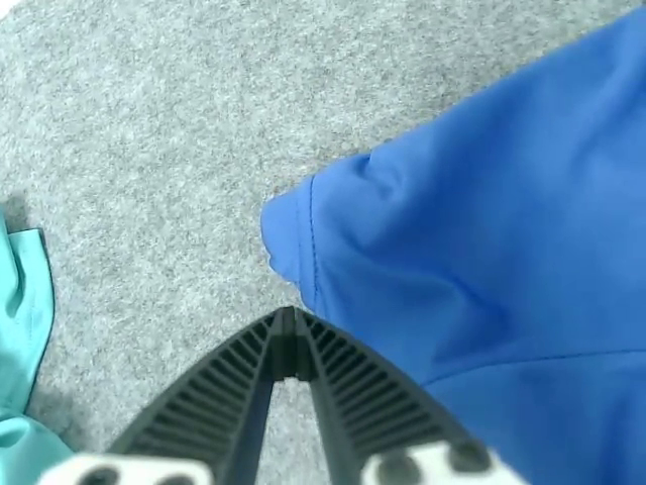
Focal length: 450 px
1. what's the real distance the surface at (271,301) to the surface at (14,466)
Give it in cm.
13.3 cm
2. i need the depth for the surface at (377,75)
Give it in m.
0.238 m
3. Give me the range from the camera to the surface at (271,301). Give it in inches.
8.8 in
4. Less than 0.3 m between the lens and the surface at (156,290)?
yes
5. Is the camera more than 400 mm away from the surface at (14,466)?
no
